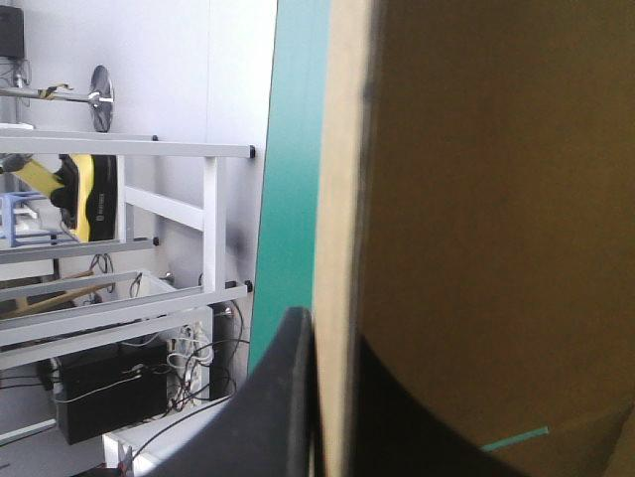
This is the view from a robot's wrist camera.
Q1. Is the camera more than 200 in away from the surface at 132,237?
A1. No

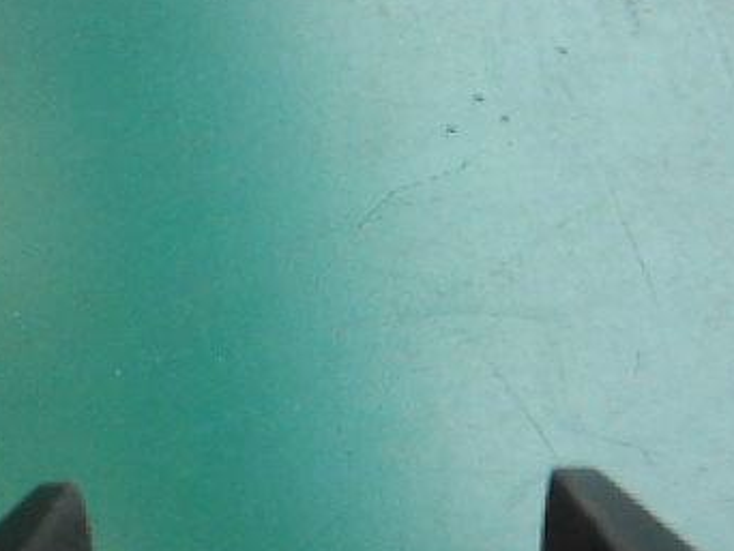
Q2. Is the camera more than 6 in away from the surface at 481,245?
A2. Yes

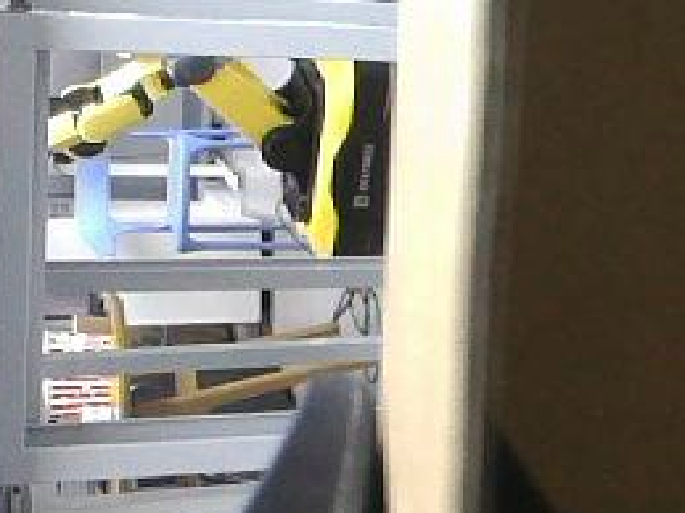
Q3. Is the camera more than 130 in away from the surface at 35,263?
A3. No

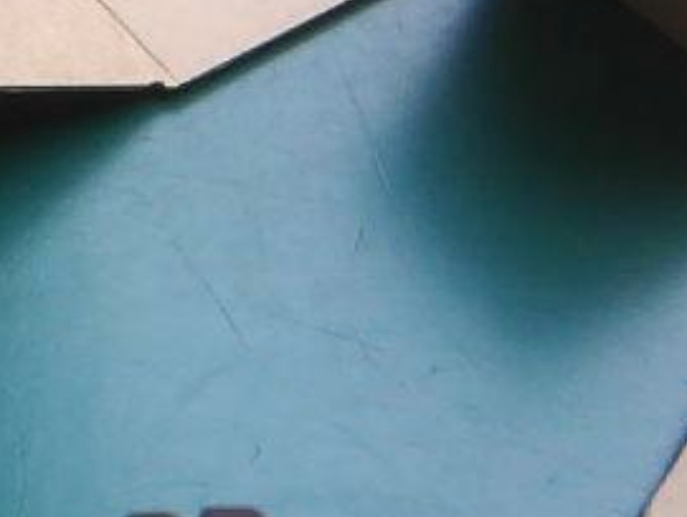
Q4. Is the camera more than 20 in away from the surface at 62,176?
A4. No

